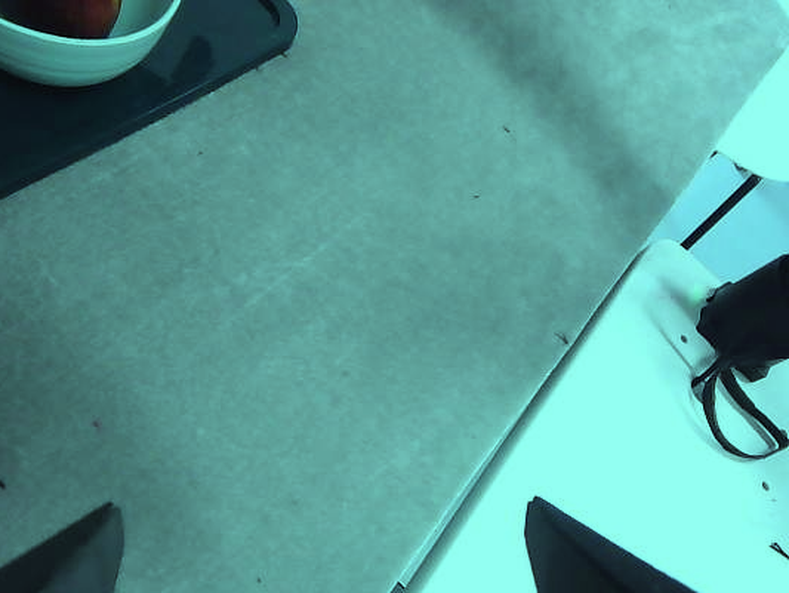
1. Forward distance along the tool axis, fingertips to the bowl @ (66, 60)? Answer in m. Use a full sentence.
Projected onto the approach axis, the distance from the fingertips to the bowl @ (66, 60) comes to 0.211 metres.
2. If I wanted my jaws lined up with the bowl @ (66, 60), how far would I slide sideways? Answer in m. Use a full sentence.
Relative to the jaws, the side-to-side position of the bowl @ (66, 60) is 0.113 metres to the left.
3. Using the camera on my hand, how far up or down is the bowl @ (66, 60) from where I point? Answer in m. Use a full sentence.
The up/down move of the end effector in its own frame that lines it up with the bowl @ (66, 60) is 0.089 metres up.
